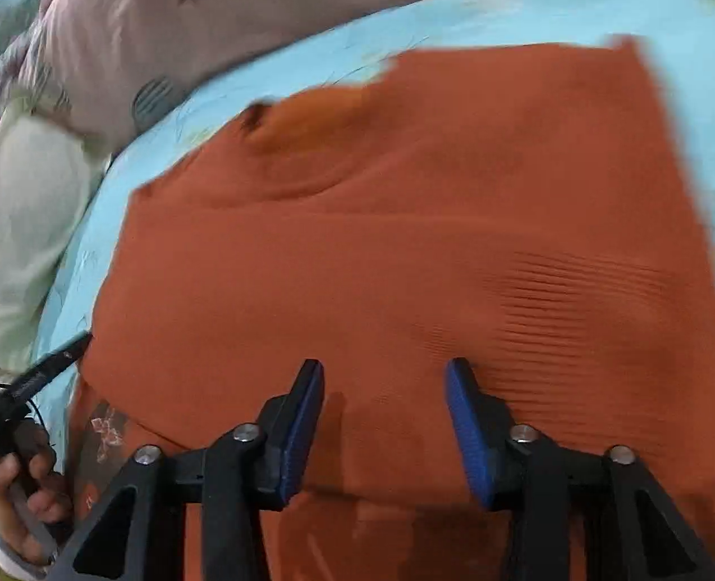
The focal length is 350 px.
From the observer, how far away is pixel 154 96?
15.30 inches

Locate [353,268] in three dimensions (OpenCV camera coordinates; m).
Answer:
(-0.002, -0.011, 0.164)

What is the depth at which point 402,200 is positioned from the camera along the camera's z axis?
0.170 meters

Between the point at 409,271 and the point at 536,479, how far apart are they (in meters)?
0.104

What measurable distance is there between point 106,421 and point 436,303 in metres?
0.264

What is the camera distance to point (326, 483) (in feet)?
0.419

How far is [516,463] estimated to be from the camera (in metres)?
0.071

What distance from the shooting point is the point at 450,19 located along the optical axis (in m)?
0.218

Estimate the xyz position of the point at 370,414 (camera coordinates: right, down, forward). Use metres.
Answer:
(0.004, 0.049, 0.131)

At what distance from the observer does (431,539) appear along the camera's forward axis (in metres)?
0.110

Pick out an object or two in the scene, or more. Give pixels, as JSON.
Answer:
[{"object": "pillow", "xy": [7, 202]}]

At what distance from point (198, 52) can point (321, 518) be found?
1.560ft

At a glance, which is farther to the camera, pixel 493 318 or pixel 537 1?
pixel 537 1

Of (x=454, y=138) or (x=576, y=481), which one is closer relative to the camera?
(x=576, y=481)

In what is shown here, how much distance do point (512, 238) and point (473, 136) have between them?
63 mm

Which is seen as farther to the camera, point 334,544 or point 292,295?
point 292,295

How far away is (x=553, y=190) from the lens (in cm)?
12.8

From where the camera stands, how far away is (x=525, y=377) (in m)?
0.116
